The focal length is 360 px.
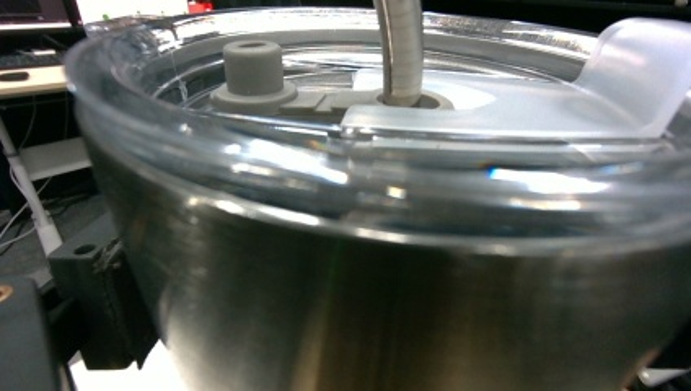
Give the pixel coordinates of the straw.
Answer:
[398, 49]

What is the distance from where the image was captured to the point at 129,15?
148.7 centimetres

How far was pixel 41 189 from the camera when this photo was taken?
173.4cm

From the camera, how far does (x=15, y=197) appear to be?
1679 mm

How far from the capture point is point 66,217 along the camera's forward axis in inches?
68.98

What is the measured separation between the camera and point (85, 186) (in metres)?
1.88

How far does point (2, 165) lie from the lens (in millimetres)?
1589
